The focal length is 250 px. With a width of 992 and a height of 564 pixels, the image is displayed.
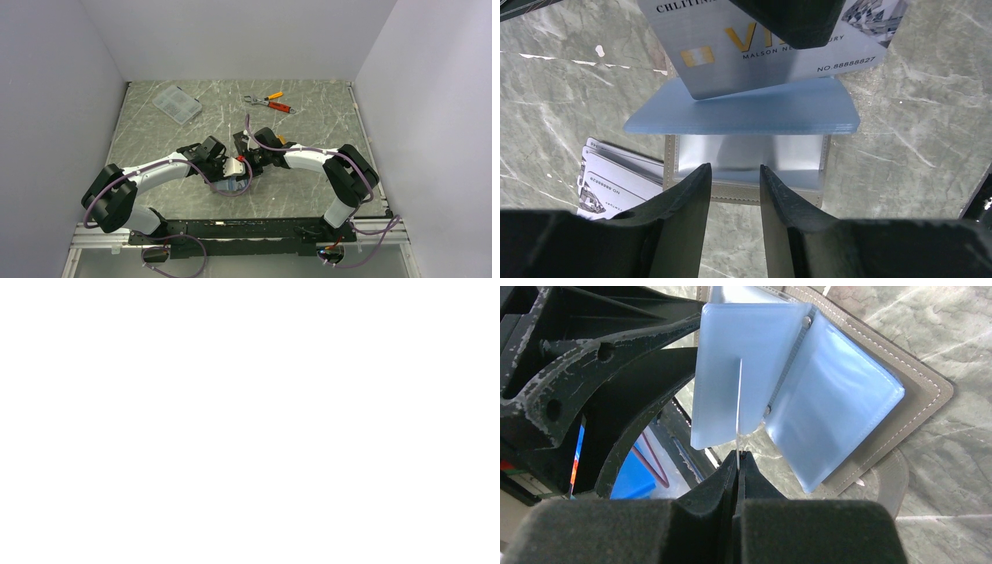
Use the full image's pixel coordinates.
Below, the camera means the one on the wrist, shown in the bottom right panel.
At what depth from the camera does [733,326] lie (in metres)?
0.117

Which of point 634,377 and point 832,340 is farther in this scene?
point 634,377

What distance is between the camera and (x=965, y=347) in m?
0.099

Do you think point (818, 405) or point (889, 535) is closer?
point (889, 535)

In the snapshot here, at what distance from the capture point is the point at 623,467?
532 millimetres

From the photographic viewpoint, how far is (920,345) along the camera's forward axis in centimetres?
11.0

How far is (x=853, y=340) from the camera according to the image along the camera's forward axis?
13.2 cm

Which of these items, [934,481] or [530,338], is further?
[934,481]

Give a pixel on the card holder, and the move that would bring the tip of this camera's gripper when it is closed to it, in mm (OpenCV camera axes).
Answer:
(927, 387), offset (86, -35, -36)

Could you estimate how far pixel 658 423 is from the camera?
40.0 cm

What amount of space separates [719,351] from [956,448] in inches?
4.69

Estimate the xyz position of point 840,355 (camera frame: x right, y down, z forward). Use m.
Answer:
(0.045, -0.034, 0.125)

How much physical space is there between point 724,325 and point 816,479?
107 mm

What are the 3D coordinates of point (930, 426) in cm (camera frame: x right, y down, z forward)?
(8.5, 0.2, 11.8)

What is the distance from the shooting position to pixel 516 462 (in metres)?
0.087

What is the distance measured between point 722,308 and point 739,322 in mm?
11

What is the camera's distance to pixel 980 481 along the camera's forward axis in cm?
11.0
